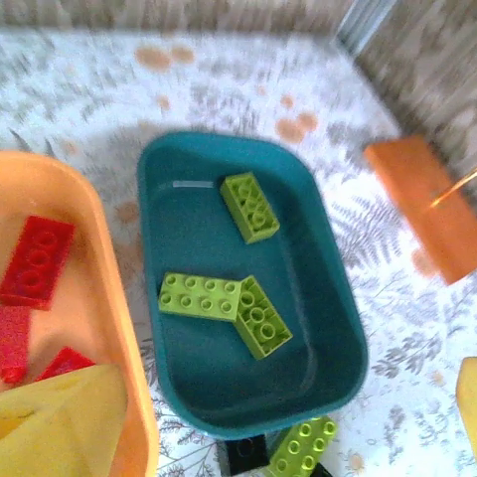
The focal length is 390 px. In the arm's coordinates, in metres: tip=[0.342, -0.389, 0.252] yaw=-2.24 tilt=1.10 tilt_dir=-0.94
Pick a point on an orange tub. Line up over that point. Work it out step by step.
Orange tub: pixel (7, 186)
Where the gripper would land: (160, 444)
Error right in the picture: about -0.128 m
Error up in the picture: about 0.160 m
Picture right, in the arm's axes = (cos(yaw), sin(yaw)) = (cos(-2.24), sin(-2.24)) = (-0.620, -0.784)
Picture up, in the arm's axes = (-sin(yaw), cos(yaw)) = (0.784, -0.620)
Move = error right * picture right + error up * picture up = -0.128 * (-0.620, -0.784) + 0.160 * (0.784, -0.620) = (0.205, 0.001) m
Goal = tip + move = (0.342, -0.389) + (0.205, 0.001) = (0.547, -0.388) m
Distance to move = sqrt(0.205^2 + 0.001^2) = 0.205 m
Lined up to begin with (within 0.02 m)? 0.205 >= 0.02, so no
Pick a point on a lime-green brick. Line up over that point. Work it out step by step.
Lime-green brick: pixel (261, 327)
Where the gripper would land: (160, 444)
Error right in the picture: about 0.076 m
Error up in the picture: about 0.093 m
Picture right, in the arm's axes = (cos(yaw), sin(yaw)) = (cos(-2.24), sin(-2.24)) = (-0.620, -0.784)
Picture up, in the arm's axes = (-sin(yaw), cos(yaw)) = (0.784, -0.620)
Move = error right * picture right + error up * picture up = 0.076 * (-0.620, -0.784) + 0.093 * (0.784, -0.620) = (0.026, -0.117) m
Goal = tip + move = (0.342, -0.389) + (0.026, -0.117) = (0.368, -0.506) m
Distance to move = sqrt(0.026^2 + (-0.117)^2) = 0.120 m
Lined up to begin with (within 0.02 m)? 0.120 >= 0.02, so no
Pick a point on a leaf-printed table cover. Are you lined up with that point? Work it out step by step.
Leaf-printed table cover: pixel (82, 98)
Where the gripper would land: (160, 444)
Error right in the picture: about -0.114 m
Error up in the picture: about 0.304 m
Picture right, in the arm's axes = (cos(yaw), sin(yaw)) = (cos(-2.24), sin(-2.24)) = (-0.620, -0.784)
Picture up, in the arm's axes = (-sin(yaw), cos(yaw)) = (0.784, -0.620)
Move = error right * picture right + error up * picture up = -0.114 * (-0.620, -0.784) + 0.304 * (0.784, -0.620) = (0.309, -0.099) m
Goal = tip + move = (0.342, -0.389) + (0.309, -0.099) = (0.651, -0.488) m
Distance to move = sqrt(0.309^2 + (-0.099)^2) = 0.324 m
Lined up (within 0.02 m)? 0.324 >= 0.02, so no
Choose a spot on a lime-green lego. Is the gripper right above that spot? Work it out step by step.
Lime-green lego: pixel (250, 209)
Where the gripper would land: (160, 444)
Error right in the picture: about 0.063 m
Error up in the picture: about 0.213 m
Picture right, in the arm's axes = (cos(yaw), sin(yaw)) = (cos(-2.24), sin(-2.24)) = (-0.620, -0.784)
Picture up, in the arm's axes = (-sin(yaw), cos(yaw)) = (0.784, -0.620)
Move = error right * picture right + error up * picture up = 0.063 * (-0.620, -0.784) + 0.213 * (0.784, -0.620) = (0.128, -0.181) m
Goal = tip + move = (0.342, -0.389) + (0.128, -0.181) = (0.470, -0.570) m
Distance to move = sqrt(0.128^2 + (-0.181)^2) = 0.222 m
Lined up (within 0.02 m)? 0.222 >= 0.02, so no
